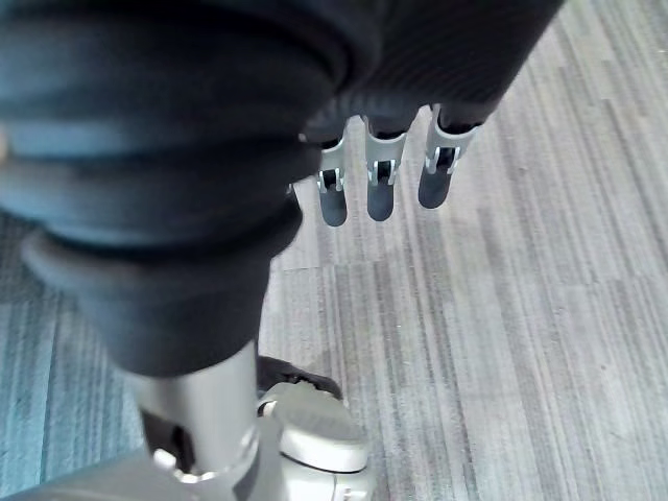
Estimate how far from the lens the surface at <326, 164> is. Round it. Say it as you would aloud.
Fifteen centimetres.
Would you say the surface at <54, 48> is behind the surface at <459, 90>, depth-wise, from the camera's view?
No.
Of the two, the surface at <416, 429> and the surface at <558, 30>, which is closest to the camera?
The surface at <416, 429>.
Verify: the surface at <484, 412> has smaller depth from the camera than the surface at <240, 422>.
No.
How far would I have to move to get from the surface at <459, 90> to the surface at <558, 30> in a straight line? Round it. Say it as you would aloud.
Seventy-seven centimetres.
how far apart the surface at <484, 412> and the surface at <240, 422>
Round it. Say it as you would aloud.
Forty-seven centimetres.
